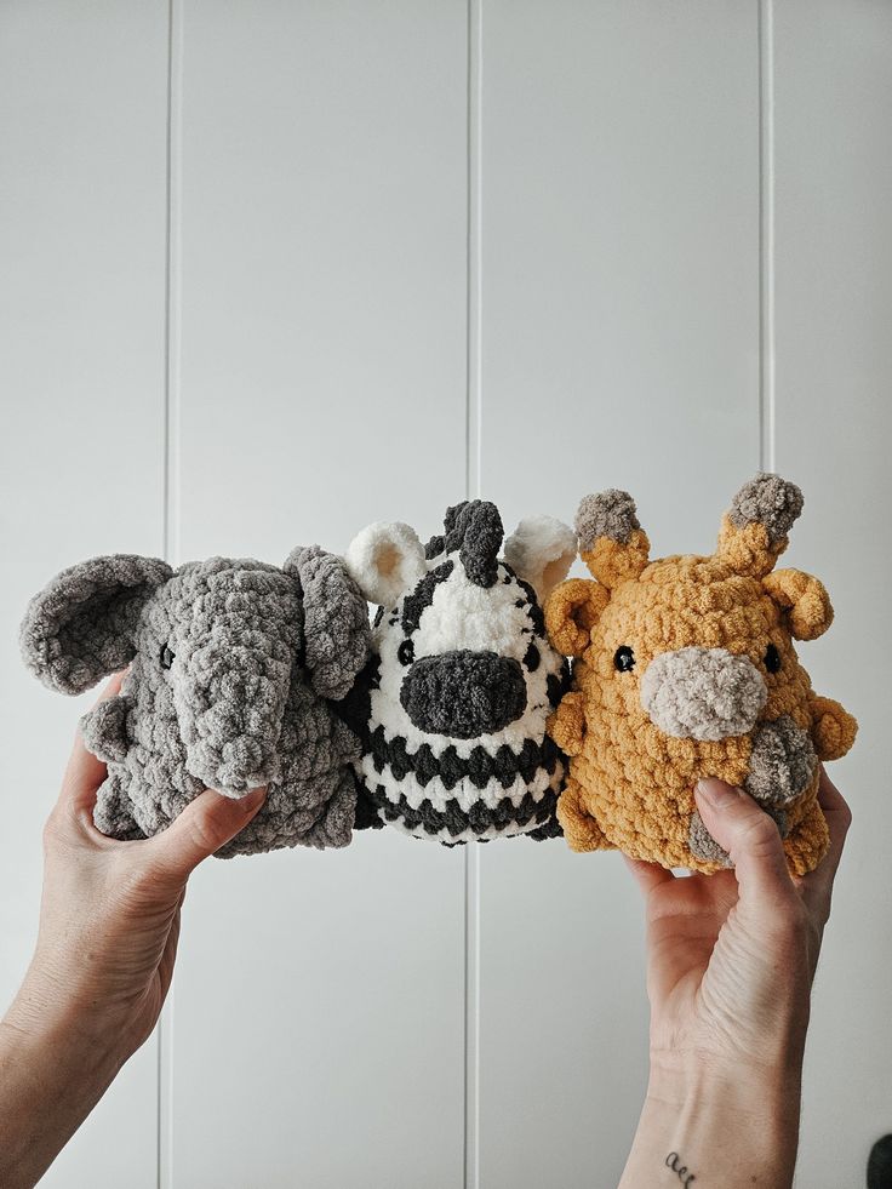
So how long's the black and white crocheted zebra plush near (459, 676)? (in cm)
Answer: 11.7 centimeters
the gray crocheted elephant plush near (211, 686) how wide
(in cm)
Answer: 12.3 centimeters
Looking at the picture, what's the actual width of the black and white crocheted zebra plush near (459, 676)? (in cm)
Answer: 7.1 centimeters
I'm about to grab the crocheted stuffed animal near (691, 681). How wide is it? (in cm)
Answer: 9.5 centimeters
